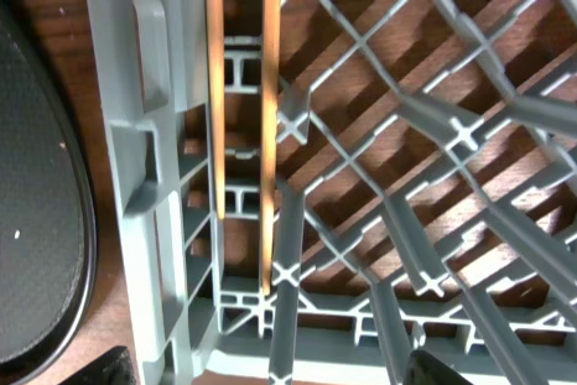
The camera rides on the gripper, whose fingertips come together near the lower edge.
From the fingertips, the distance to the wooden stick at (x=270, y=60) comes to 14.4 centimetres.
